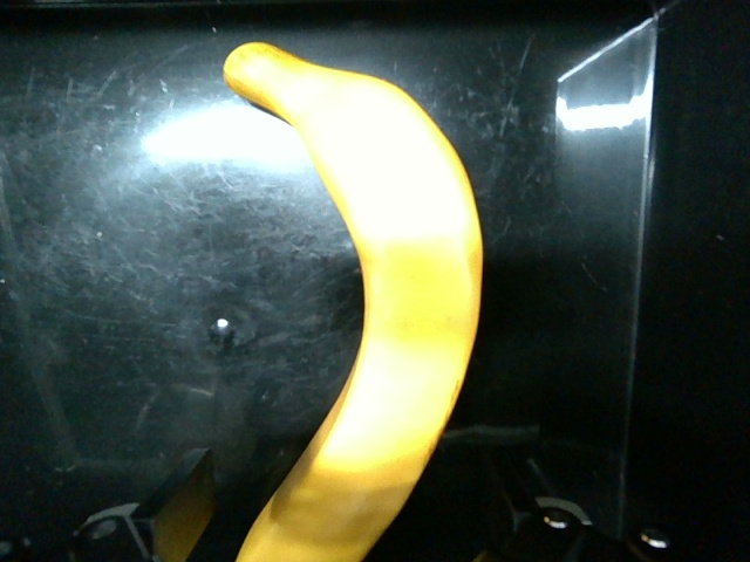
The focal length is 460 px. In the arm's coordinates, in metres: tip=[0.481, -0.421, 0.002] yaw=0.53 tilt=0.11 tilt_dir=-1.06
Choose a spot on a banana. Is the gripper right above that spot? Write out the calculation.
Banana: pixel (391, 172)
Going straight down, the gripper lands at: (350, 457)
Gap right in the picture ≈ 0.016 m
Gap up in the picture ≈ 0.099 m
Picture right, in the arm's axes = (cos(yaw), sin(yaw)) = (cos(0.53), sin(0.53)) = (0.863, 0.506)
Picture up, in the arm's axes = (-sin(yaw), cos(yaw)) = (-0.506, 0.863)
Move = gap right × picture right + gap up × picture up = 0.016 × (0.863, 0.506) + 0.099 × (-0.506, 0.863) = (-0.036, 0.094) m
Goal = tip + move = (0.481, -0.421) + (-0.036, 0.094) = (0.445, -0.327) m
Length of the move = √((-0.036)² + 0.094²) = 0.101 m
Lined up (within 0.02 m)? 0.101 ≥ 0.02, so no
